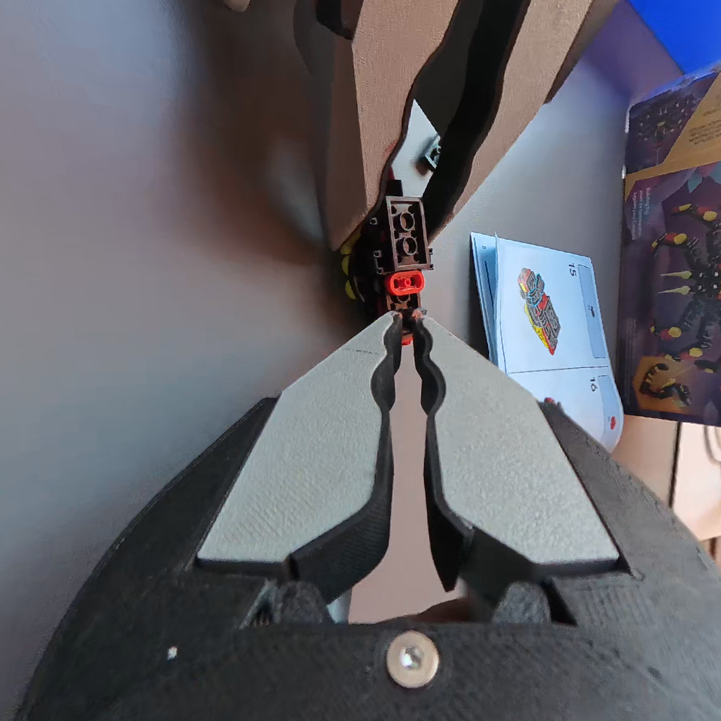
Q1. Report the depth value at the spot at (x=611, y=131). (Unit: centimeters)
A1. 25.7 centimetres

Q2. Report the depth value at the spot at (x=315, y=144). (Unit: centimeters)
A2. 12.7 centimetres

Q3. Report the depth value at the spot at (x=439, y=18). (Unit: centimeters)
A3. 10.3 centimetres

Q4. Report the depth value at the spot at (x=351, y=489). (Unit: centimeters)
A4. 7.6 centimetres

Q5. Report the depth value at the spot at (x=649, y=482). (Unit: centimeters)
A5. 30.3 centimetres

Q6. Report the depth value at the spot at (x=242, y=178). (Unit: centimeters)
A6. 14.5 centimetres

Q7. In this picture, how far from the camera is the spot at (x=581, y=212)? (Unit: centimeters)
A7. 24.4 centimetres

